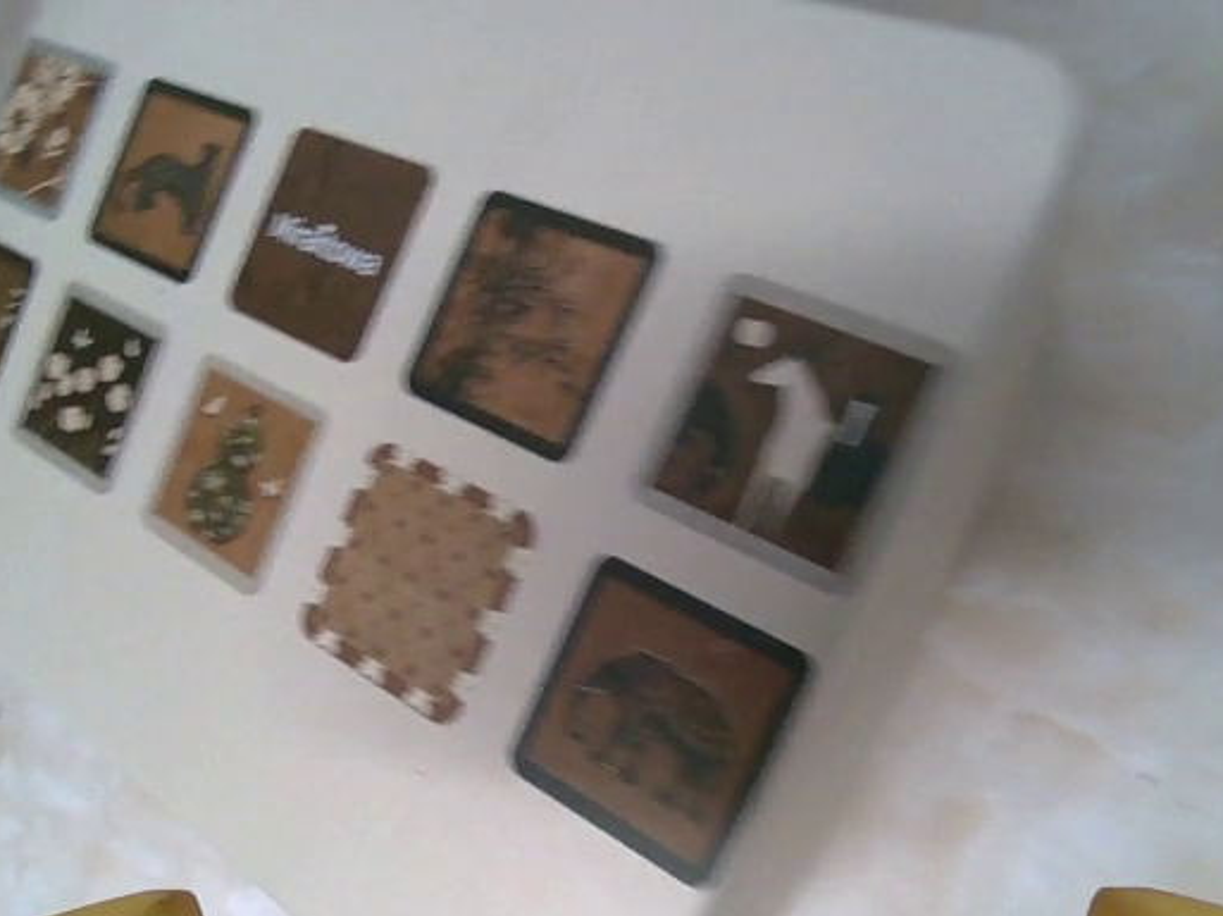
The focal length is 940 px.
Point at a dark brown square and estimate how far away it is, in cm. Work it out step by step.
Pixel: (334, 227)
Opposite edges: (289, 332), (368, 148)
Span in the image = sqrt((368 - 289)**2 + (332 - 148)**2) = 200 px
Actual span ~ 3.8 cm
Depth = focal length * actual span / span in the image = 940 * 3.8 / 200 = 17.9 cm
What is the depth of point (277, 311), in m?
0.183
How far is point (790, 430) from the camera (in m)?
0.139
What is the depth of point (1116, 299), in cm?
20.1
